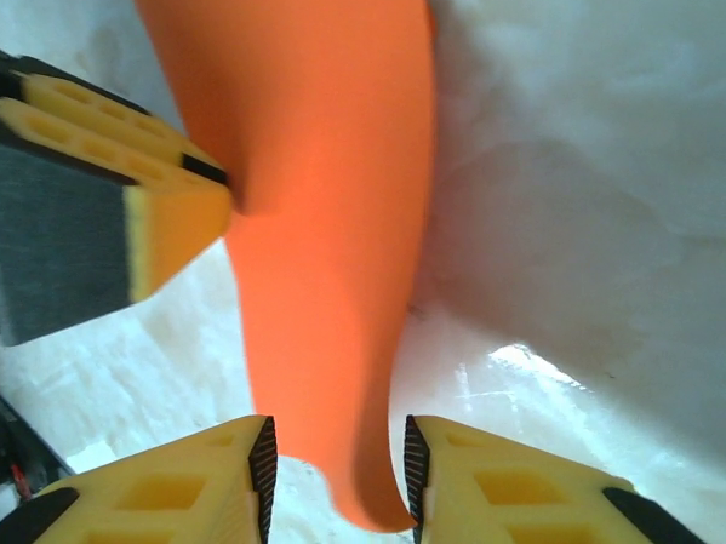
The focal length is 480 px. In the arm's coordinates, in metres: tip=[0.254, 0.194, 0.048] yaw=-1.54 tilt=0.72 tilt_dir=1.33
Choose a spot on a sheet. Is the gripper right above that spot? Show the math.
Sheet: pixel (326, 205)
Going straight down, the gripper lands at: (441, 363)
Error right in the picture ≈ -0.035 m
Error up in the picture ≈ 0.037 m
Picture right, in the arm's axes = (cos(yaw), sin(yaw)) = (cos(-1.54), sin(-1.54)) = (0.031, -1.000)
Picture up, in the arm's axes = (-sin(yaw), cos(yaw)) = (1.000, 0.031)
Move = error right × picture right + error up × picture up = -0.035 × (0.031, -1.000) + 0.037 × (1.000, 0.031) = (0.036, 0.036) m
New position = tip + move = (0.254, 0.194) + (0.036, 0.036) = (0.290, 0.230) m
Distance to move = √(0.036² + 0.036²) = 0.051 m
Lined up (within 0.02 m)? 0.051 ≥ 0.02, so no
